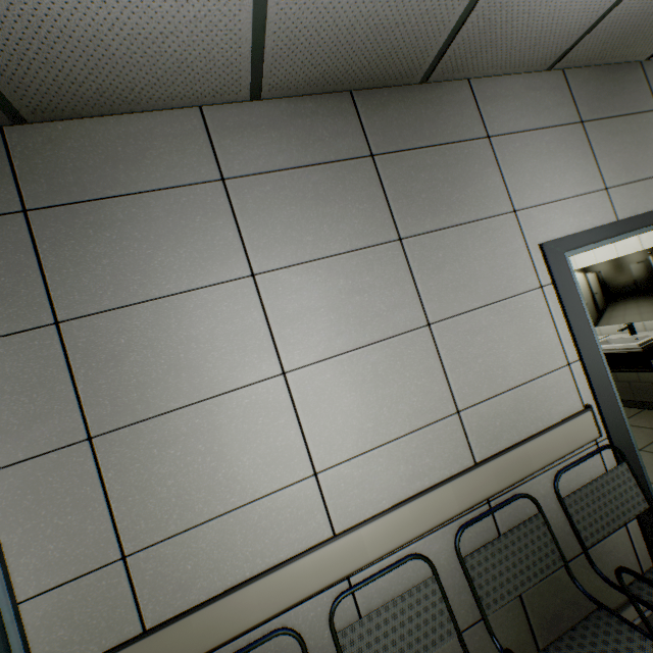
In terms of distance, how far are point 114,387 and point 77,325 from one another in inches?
11.6

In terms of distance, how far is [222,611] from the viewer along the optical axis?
131cm

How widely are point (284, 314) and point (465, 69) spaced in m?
1.81

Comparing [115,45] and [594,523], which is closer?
[115,45]

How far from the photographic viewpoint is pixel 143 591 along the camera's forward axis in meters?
1.29

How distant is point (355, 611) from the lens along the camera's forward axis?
1.48 metres

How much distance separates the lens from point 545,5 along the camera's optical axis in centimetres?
164

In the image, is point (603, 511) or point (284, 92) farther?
point (603, 511)

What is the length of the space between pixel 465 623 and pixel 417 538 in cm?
49

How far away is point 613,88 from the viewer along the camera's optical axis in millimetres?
2361

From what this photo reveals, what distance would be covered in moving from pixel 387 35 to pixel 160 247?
1.43 m

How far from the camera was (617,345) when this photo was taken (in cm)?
361

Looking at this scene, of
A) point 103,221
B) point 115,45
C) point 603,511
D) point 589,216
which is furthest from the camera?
point 589,216

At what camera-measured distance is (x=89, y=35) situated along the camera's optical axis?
1.13 m

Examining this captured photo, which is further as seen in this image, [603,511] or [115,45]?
[603,511]

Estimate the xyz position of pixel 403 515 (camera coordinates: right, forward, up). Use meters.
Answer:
(0.36, 1.54, -0.90)

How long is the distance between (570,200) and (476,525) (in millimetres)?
2064

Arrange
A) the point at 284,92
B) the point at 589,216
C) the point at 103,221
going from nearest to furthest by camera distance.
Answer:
the point at 103,221
the point at 284,92
the point at 589,216

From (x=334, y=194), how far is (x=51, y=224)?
1.27 meters

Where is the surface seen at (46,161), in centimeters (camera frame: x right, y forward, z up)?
(-120, 139, 70)

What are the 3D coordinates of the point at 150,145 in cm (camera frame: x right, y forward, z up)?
(-81, 151, 84)

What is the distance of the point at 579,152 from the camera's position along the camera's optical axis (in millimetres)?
2193

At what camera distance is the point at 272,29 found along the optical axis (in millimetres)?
1313
